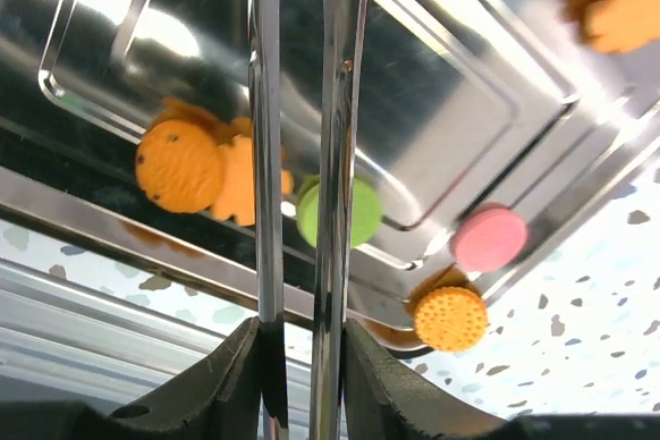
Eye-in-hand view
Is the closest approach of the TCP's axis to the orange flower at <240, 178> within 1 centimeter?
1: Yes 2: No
2: No
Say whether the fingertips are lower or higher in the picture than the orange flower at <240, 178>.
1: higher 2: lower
2: lower
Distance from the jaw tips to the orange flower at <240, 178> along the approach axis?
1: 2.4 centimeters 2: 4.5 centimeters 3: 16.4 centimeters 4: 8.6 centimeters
4: 8.6 centimeters
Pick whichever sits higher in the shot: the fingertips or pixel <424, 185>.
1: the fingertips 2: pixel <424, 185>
2: pixel <424, 185>
